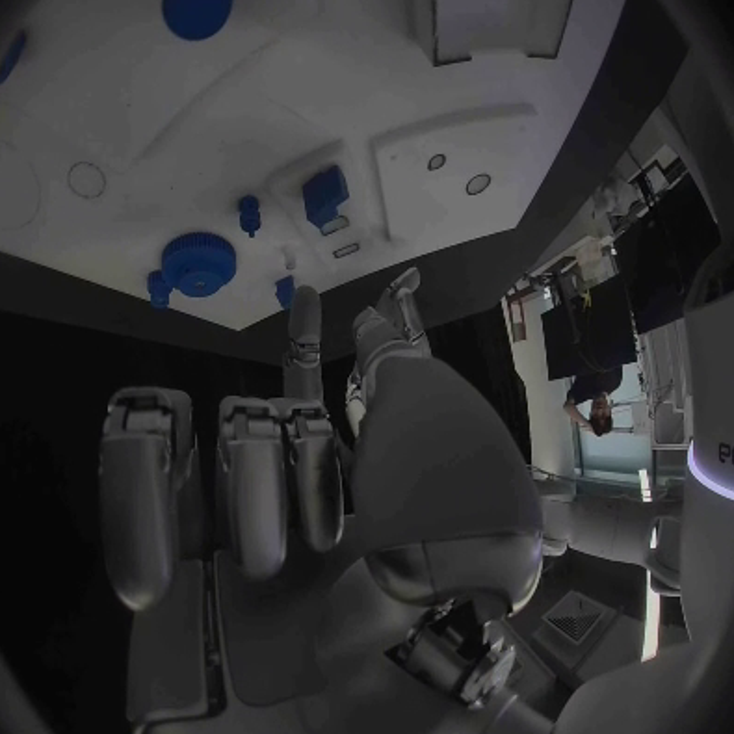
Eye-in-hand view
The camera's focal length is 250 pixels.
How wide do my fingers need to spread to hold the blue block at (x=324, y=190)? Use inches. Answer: 1.1 inches.
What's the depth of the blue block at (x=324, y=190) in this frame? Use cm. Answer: 13.4 centimeters.
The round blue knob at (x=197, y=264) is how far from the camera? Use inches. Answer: 6.4 inches.
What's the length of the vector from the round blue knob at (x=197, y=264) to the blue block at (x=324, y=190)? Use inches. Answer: 4.1 inches.
